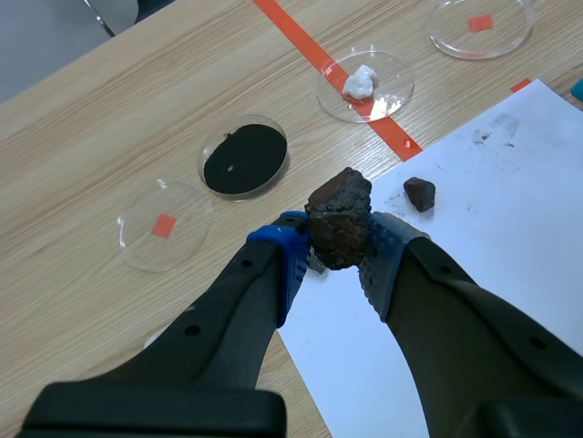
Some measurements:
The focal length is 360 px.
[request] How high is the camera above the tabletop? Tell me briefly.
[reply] It's 268 millimeters up.
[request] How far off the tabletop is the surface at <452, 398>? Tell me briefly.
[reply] Its height is 164 millimeters.
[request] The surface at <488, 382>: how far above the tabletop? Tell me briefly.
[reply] Its height is 179 millimeters.
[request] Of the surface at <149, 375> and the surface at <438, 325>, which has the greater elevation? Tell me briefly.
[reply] It's the surface at <149, 375>.
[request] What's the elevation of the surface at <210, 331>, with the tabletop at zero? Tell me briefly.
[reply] Its height is 193 millimeters.
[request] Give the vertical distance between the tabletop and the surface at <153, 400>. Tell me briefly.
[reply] It's 216 millimeters up.
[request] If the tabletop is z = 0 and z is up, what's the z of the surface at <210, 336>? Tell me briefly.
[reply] It's 194 millimeters up.
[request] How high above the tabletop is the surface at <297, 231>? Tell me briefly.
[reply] Its height is 160 millimeters.
